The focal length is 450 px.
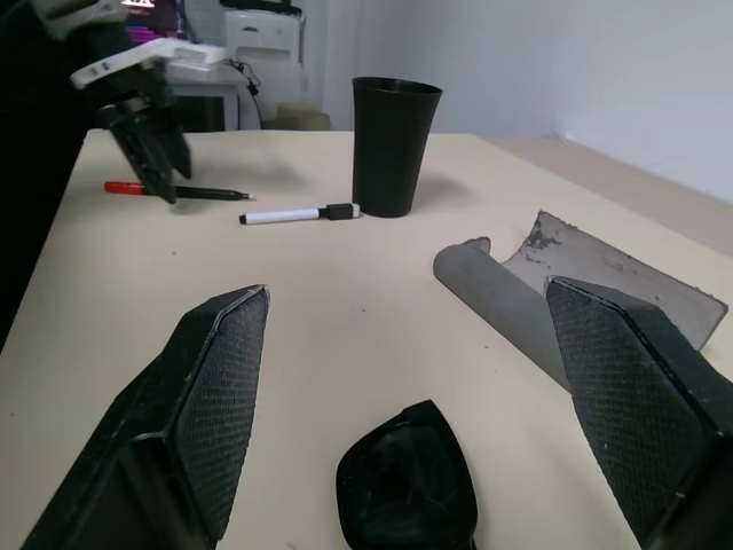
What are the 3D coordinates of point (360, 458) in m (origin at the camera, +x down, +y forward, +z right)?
(0.076, 0.185, 0.000)

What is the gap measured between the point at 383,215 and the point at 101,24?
0.918ft

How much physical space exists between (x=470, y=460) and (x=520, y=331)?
0.10 meters

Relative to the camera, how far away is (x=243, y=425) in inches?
3.21

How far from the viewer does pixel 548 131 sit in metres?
0.84

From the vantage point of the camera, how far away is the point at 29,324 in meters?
0.27

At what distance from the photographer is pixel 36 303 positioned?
11.22 inches

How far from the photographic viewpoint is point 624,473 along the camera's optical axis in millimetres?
72

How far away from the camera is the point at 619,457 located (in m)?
0.07

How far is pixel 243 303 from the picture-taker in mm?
88

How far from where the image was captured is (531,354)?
10.75 inches

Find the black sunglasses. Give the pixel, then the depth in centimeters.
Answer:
[408,477], 17.9 centimeters

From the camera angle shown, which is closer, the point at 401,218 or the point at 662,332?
the point at 662,332

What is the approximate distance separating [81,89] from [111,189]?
10.5cm

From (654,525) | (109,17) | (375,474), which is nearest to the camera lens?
(654,525)

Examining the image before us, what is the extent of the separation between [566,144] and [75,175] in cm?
75.4

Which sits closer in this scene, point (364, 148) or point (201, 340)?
point (201, 340)

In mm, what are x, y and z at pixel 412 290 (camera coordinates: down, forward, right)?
(12, 338, 40)
